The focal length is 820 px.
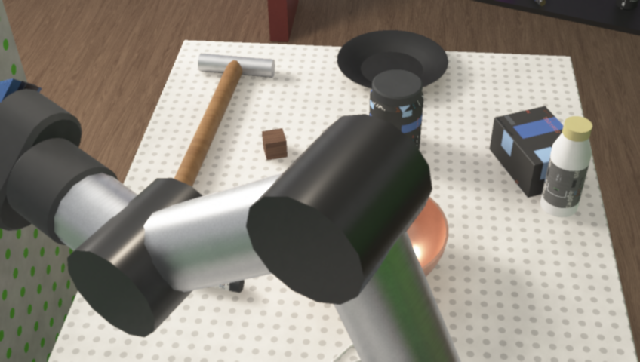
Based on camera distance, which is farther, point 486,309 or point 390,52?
point 390,52

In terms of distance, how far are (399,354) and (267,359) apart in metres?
0.34

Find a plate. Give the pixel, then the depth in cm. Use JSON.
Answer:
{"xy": [391, 56], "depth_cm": 122.9}

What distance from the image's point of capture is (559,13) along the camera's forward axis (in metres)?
2.46

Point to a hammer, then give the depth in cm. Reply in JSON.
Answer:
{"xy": [218, 105], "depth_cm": 111.0}

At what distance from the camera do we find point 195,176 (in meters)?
1.01

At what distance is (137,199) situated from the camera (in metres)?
0.59

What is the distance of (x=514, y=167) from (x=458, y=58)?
27.6 cm

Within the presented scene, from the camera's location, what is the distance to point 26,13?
2544mm

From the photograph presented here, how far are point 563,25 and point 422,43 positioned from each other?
1.36 meters

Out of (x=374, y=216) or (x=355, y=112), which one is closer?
(x=374, y=216)

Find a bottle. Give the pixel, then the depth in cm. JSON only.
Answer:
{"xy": [567, 168], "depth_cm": 92.3}

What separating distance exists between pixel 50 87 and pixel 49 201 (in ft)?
5.76

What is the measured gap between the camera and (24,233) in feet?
4.61

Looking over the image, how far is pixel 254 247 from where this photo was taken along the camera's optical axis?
19.24 inches

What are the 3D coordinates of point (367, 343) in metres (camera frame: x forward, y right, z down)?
(0.508, 0.029, 0.101)

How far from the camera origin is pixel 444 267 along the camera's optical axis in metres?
0.92

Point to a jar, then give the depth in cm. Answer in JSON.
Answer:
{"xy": [398, 101], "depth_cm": 98.5}

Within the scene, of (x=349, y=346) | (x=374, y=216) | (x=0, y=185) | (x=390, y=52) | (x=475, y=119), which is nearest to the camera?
(x=374, y=216)

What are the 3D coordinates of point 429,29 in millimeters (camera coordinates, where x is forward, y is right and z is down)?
(2433, 326, -451)

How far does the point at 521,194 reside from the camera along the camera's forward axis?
1003mm
